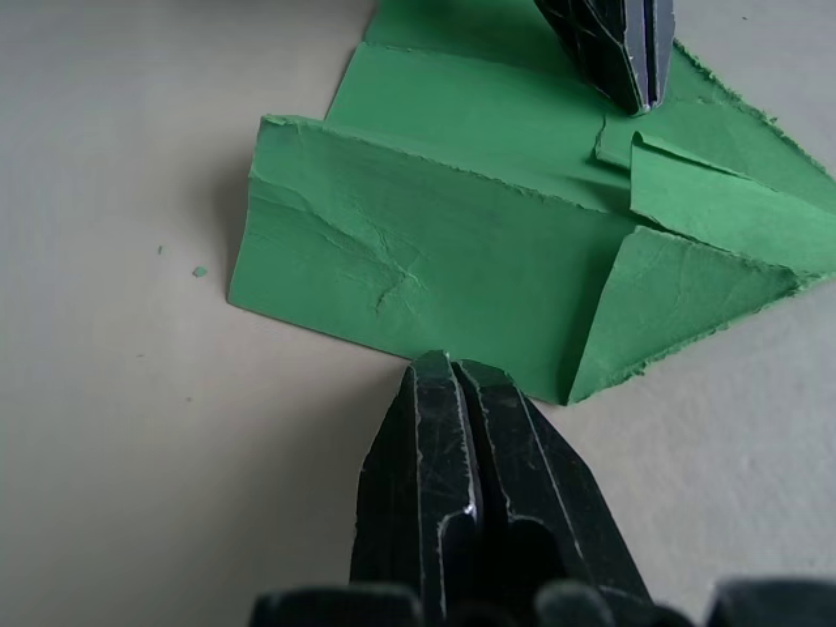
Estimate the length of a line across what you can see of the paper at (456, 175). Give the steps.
True span ≈ 11.7 cm
Opposite edges: (266, 118), (809, 283)
Apparent span = √((809 − 266)² + (283 − 118)²) = 568 px
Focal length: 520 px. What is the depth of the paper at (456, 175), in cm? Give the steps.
Distance from the camera = focal length × true span / apparent span = 520 × 11.7 / 568 = 10.7 cm
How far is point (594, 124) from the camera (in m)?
0.133
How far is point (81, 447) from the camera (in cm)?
10.1
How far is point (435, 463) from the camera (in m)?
0.063
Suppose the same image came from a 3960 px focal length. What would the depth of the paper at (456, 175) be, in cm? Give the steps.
Distance from the camera = focal length × true span / apparent span = 3960 × 11.7 / 568 = 81.6 cm
